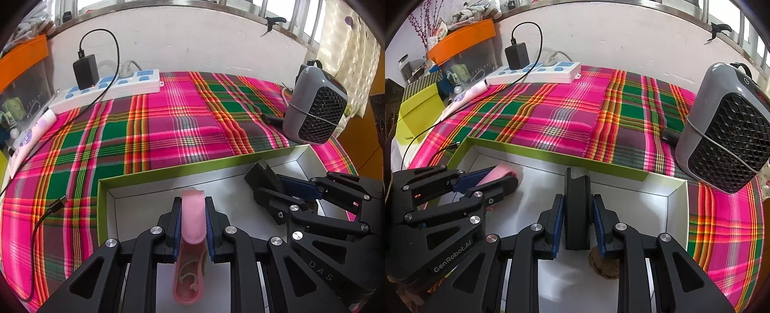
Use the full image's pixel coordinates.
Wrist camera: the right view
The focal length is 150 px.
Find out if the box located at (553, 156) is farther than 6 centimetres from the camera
yes
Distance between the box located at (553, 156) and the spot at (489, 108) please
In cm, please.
21.4
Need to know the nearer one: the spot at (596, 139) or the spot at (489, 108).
spot at (596, 139)
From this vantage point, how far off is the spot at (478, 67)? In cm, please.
34.3
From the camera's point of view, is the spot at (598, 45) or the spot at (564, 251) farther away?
spot at (598, 45)
